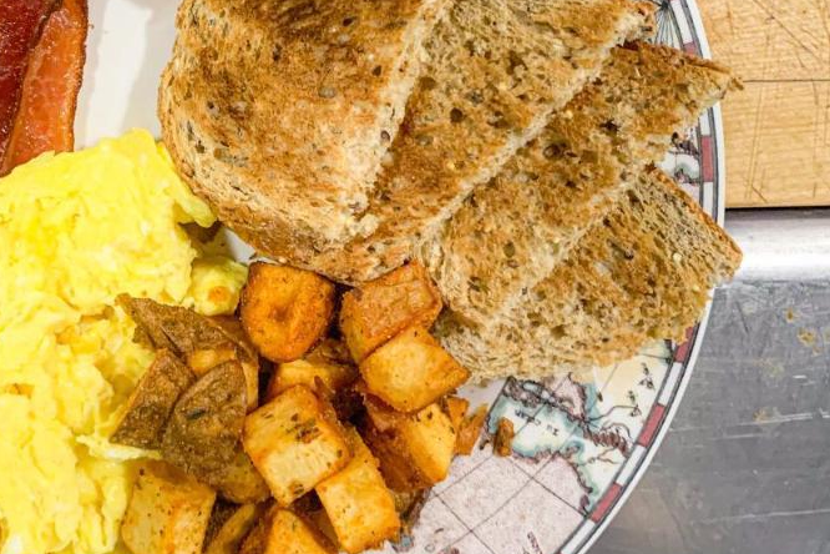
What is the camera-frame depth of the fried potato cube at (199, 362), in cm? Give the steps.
Edge pixels: (194, 342), (260, 398)
Real size parallel to the image plane ≈ 2.0 cm
Apparent size = sqrt((260 - 194)^2 + (398 - 342)^2) = 87 px
Focal length ≈ 1150 px
Distance = focal length * real size / apparent size = 1150 * 2.0 / 87 = 26.4 cm
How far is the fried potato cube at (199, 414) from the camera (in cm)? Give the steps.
Edge pixels: (235, 359), (192, 477)
Real size parallel to the image plane ≈ 2.8 cm
Apparent size = sqrt((235 - 192)^2 + (477 - 359)^2) = 126 px
Distance = focal length * real size / apparent size = 1150 * 2.8 / 126 = 25.6 cm
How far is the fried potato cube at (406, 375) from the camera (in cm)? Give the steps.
Edge pixels: (373, 398), (444, 349)
Real size parallel to the image plane ≈ 2.0 cm
Apparent size = sqrt((444 - 373)^2 + (398 - 349)^2) = 86 px
Distance = focal length * real size / apparent size = 1150 * 2.0 / 86 = 26.7 cm
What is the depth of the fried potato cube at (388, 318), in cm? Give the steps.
Edge pixels: (340, 334), (434, 285)
Real size parallel to the image plane ≈ 2.5 cm
Apparent size = sqrt((434 - 340)^2 + (334 - 285)^2) = 106 px
Distance = focal length * real size / apparent size = 1150 * 2.5 / 106 = 27.1 cm
